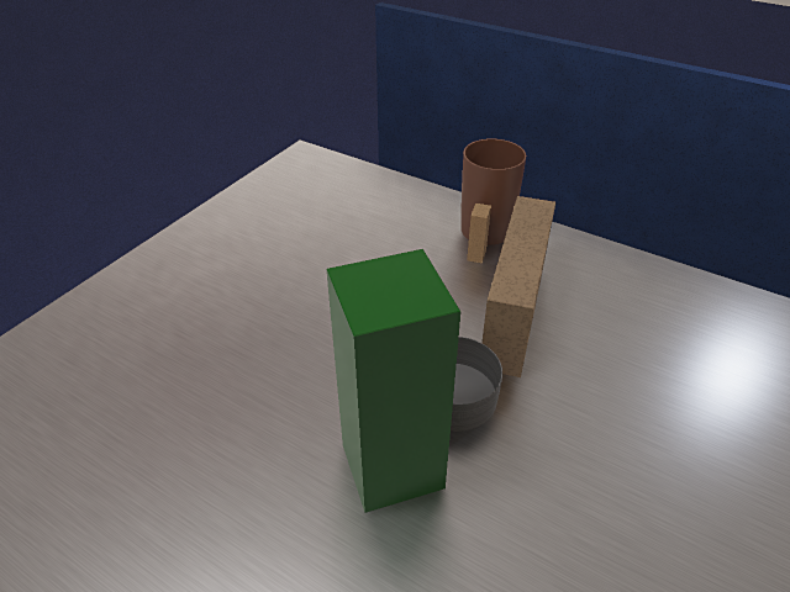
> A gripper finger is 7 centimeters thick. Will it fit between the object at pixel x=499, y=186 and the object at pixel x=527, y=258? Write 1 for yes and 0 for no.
0
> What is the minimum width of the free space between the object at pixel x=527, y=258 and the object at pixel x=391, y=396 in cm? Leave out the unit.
11
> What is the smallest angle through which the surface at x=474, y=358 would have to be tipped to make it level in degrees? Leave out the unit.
88
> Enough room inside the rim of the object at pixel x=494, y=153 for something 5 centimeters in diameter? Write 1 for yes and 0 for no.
1
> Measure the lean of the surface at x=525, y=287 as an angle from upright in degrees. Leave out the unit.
90
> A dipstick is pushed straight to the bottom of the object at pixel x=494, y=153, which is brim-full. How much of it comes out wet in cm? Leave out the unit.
13
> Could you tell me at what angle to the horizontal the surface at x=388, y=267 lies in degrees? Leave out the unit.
0
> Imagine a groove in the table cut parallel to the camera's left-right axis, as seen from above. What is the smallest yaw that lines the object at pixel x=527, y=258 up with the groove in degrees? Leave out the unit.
73
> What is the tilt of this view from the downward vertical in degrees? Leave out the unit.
49
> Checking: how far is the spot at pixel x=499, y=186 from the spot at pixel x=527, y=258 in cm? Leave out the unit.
17
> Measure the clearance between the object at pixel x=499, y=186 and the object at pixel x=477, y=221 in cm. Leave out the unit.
1
